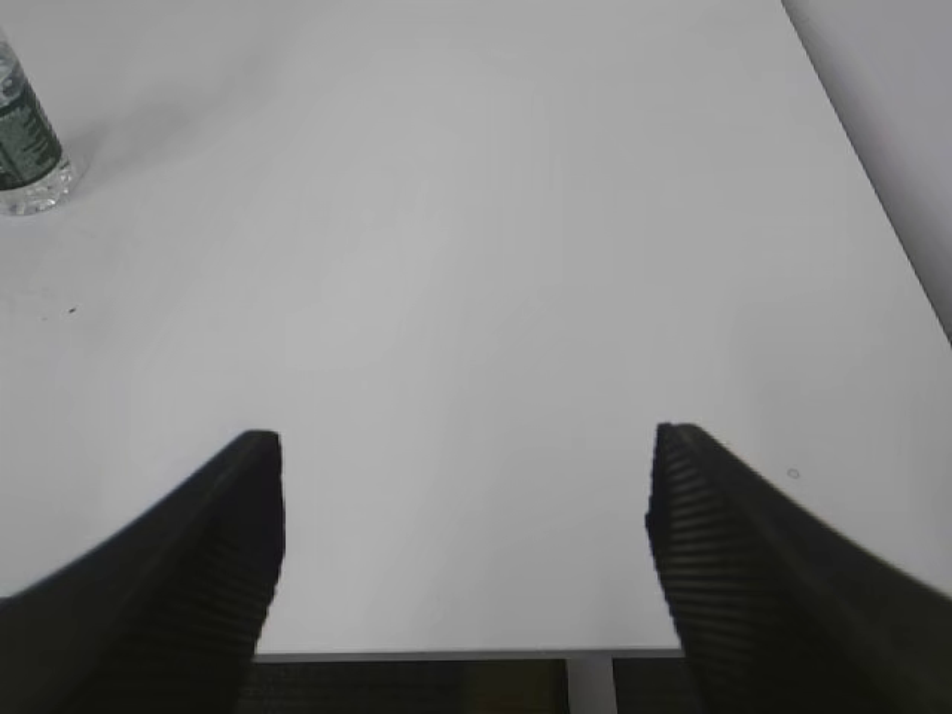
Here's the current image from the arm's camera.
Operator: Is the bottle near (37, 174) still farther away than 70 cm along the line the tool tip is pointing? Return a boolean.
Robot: False
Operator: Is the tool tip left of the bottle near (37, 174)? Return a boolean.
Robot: False
